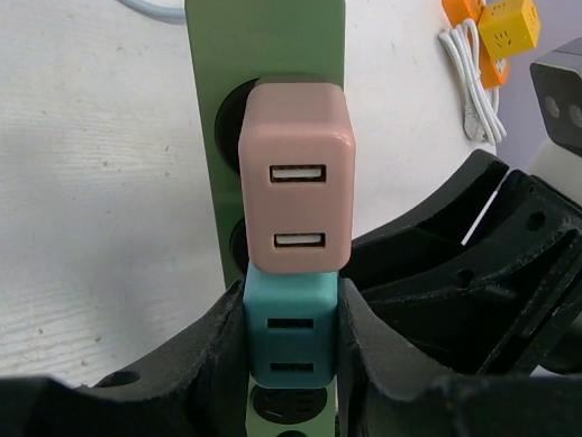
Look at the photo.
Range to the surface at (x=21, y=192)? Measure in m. 0.257 meters
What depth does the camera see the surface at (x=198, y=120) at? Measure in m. 0.330 meters
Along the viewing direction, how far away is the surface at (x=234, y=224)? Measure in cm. 15.4 centimeters
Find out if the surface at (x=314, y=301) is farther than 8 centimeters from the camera yes
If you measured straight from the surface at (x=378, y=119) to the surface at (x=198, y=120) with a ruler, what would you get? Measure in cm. 22.1 centimeters
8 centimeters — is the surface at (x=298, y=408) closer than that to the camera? no
